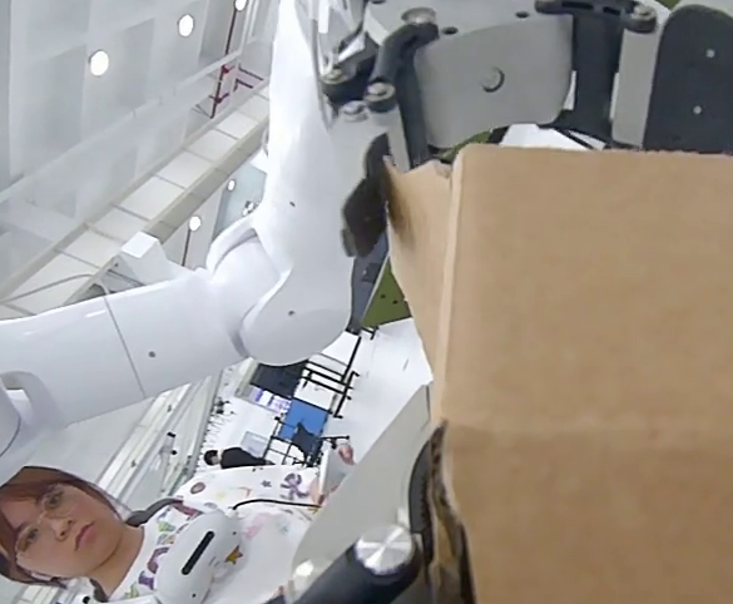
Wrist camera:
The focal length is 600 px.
Distance of the spot at (342,365) from the lens?
A: 6.005 m
B: 12.853 m
A
Of the spot at (31,400) and the spot at (561,376), which has the smaller depth?
A: the spot at (31,400)
B: the spot at (561,376)
B
Can you estimate how far the spot at (229,563) is from the spot at (31,400)?
A: 0.552 m
B: 0.358 m
C: 0.851 m
A
Q: distance between the spot at (377,208) and the spot at (342,365)?
A: 5.865 m
B: 4.142 m
A
Checking: how far is the spot at (229,563) from my camera right now?
A: 1.788 m
B: 0.935 m
B
